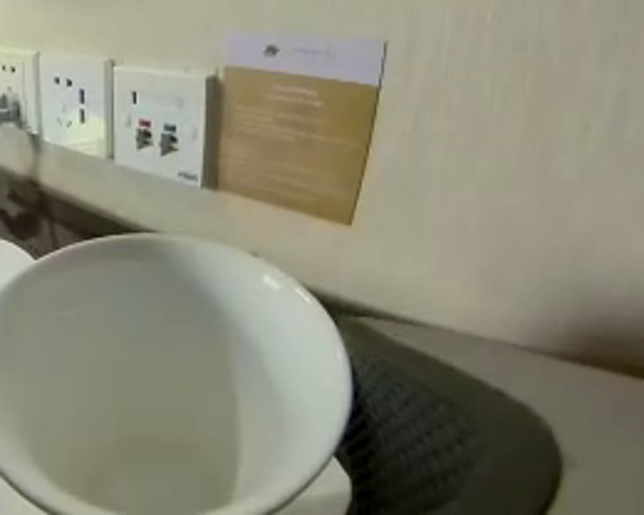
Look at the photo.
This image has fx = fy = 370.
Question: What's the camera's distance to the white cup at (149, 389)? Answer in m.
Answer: 0.091 m.

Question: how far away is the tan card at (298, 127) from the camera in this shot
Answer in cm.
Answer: 23.4 cm.

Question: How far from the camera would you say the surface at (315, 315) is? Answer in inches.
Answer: 3.8 in.

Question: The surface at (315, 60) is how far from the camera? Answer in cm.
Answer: 21.0 cm.

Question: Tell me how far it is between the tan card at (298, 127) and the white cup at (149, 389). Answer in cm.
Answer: 18.7 cm.

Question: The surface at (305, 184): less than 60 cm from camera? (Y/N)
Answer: Y.

